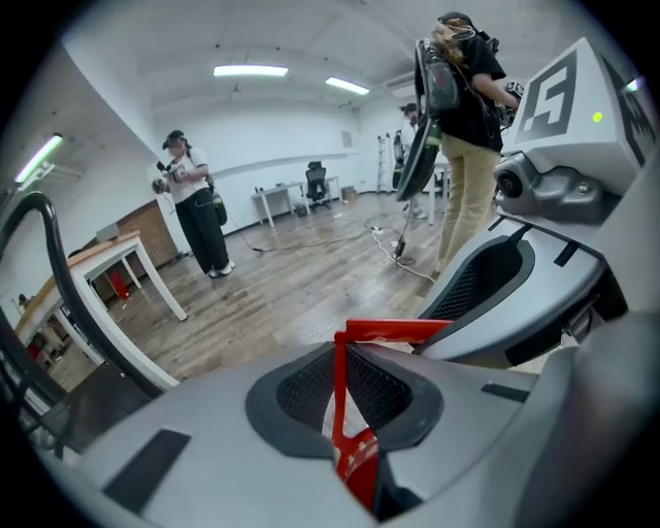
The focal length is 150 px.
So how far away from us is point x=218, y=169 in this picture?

around 275.3 cm

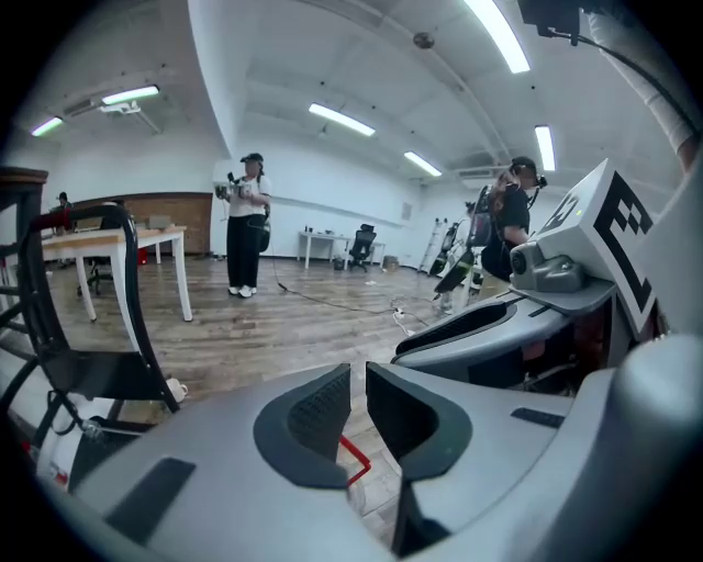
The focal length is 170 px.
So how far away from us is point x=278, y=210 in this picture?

around 366.3 cm

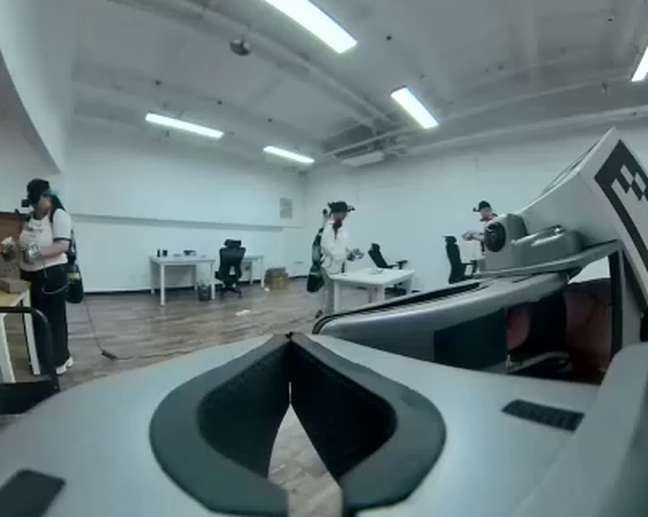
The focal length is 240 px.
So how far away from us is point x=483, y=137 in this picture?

around 360.5 cm

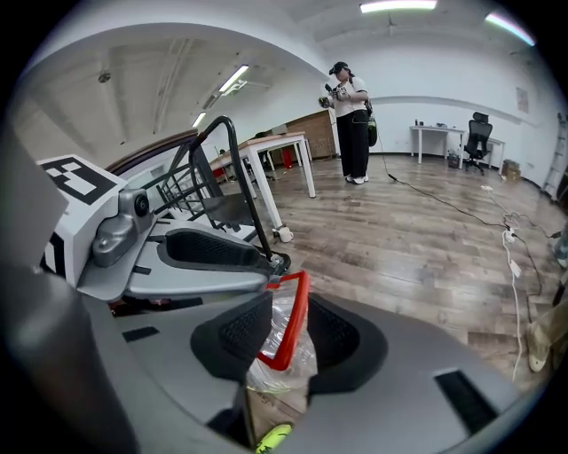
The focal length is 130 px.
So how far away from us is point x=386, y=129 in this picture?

around 250.5 cm

